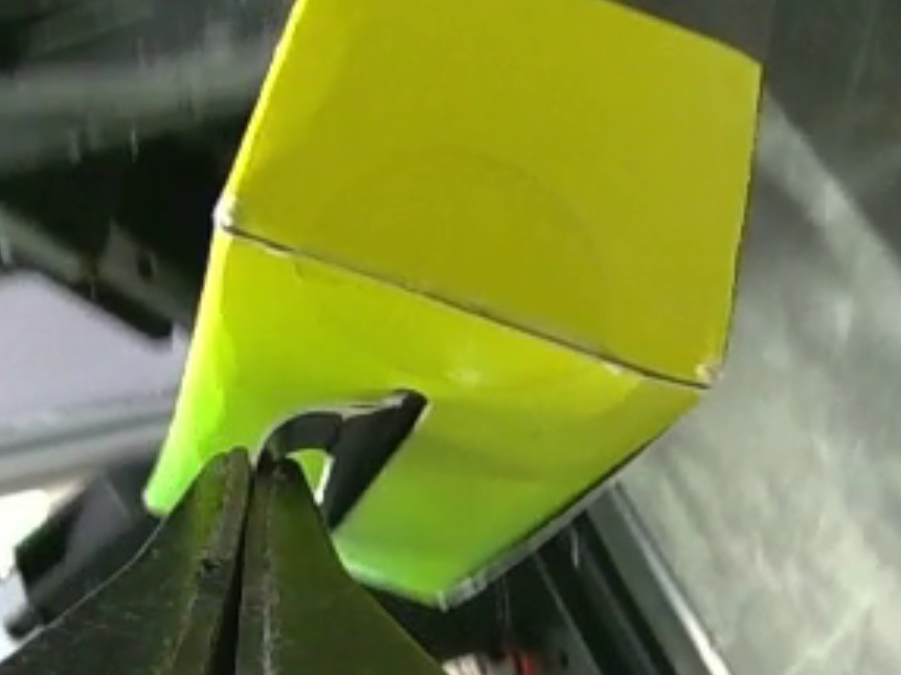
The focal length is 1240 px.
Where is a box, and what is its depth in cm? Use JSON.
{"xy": [478, 221], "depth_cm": 13.2}
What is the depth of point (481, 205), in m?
0.13
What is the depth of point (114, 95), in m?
0.20
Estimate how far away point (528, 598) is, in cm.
38.3
